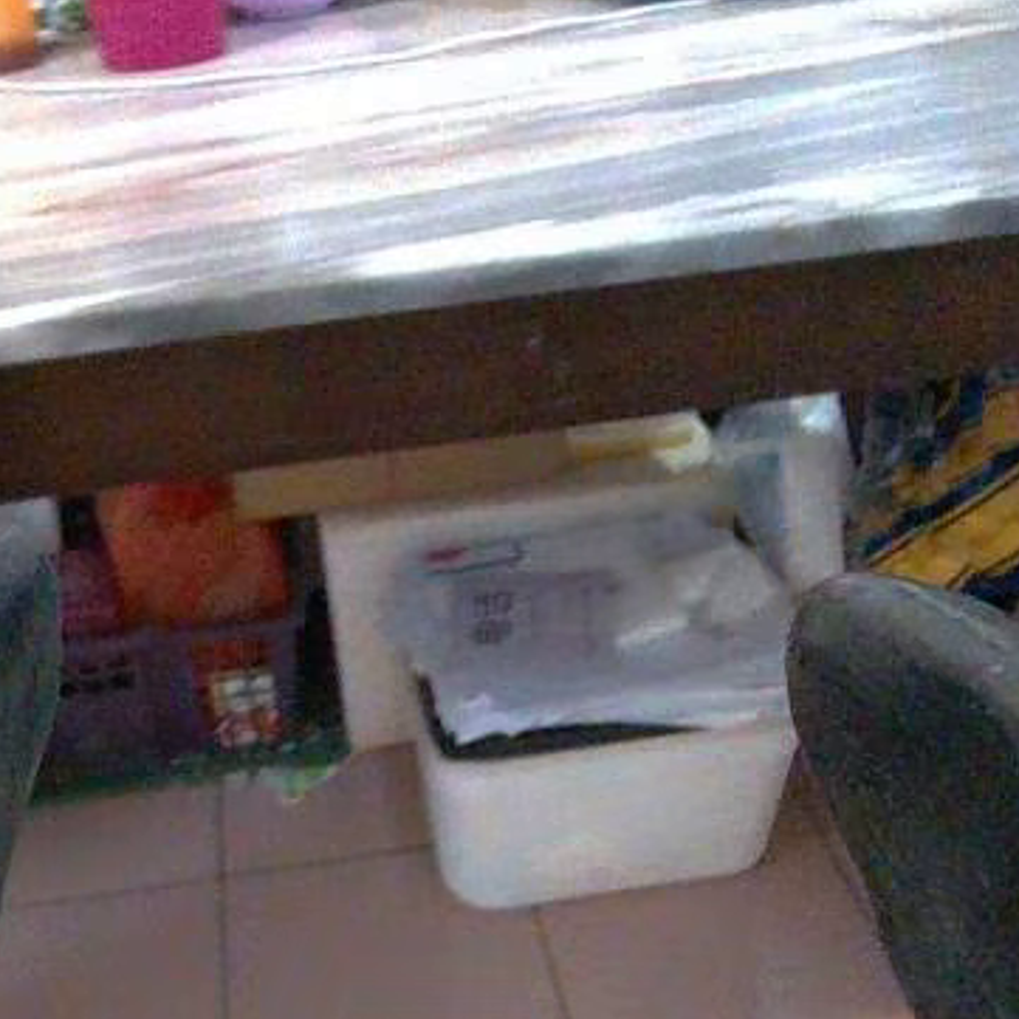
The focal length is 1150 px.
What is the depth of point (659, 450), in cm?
106.6
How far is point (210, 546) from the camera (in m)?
1.052
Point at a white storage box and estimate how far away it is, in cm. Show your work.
Position in the image: (667, 808)
Edge pixels: (430, 803), (771, 821)
Apparent size = √((771 - 430)² + (821 - 803)²) = 341 px
Actual size ≈ 29.4 cm
Depth = focal length × actual size / apparent size = 1150 × 29.4 / 341 = 99.1 cm
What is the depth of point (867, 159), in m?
0.459
